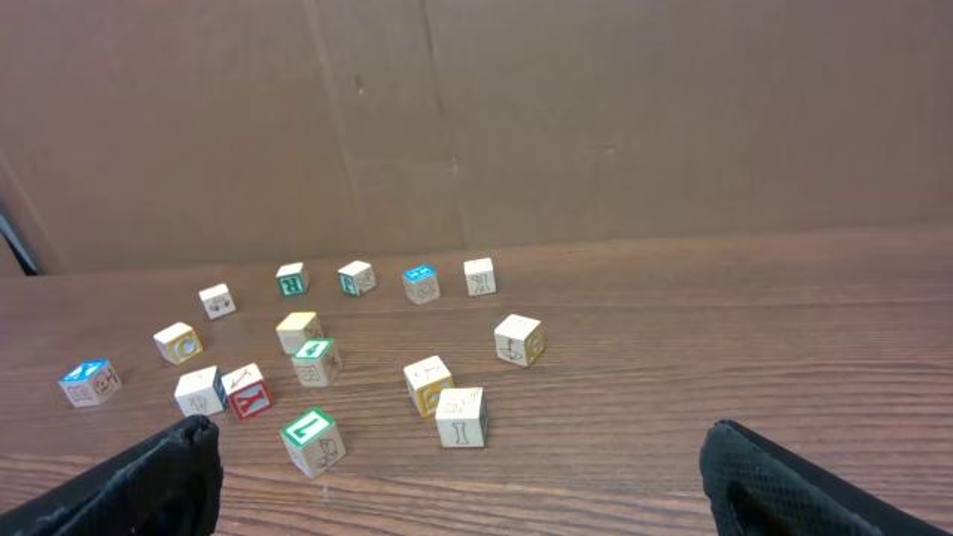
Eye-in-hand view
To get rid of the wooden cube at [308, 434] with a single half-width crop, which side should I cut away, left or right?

left

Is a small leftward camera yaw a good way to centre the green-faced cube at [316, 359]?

yes

